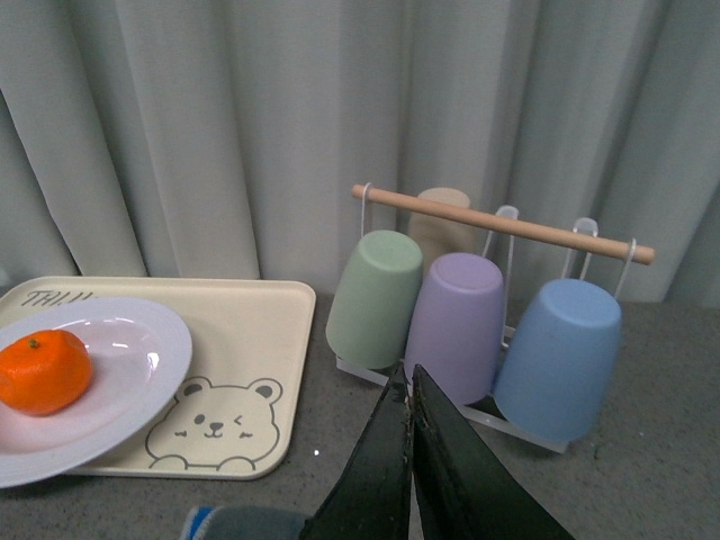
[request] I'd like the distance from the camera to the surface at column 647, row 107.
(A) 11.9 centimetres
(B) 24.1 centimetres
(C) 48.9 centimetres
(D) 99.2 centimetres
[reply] C
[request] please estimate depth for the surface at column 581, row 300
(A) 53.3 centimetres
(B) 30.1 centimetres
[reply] B
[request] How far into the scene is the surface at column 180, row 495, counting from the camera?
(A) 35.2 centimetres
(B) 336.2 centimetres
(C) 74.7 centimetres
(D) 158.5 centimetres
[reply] A
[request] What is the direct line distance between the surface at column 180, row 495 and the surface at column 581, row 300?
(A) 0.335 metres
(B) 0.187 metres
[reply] A
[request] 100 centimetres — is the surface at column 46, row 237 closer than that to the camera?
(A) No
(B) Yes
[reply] B
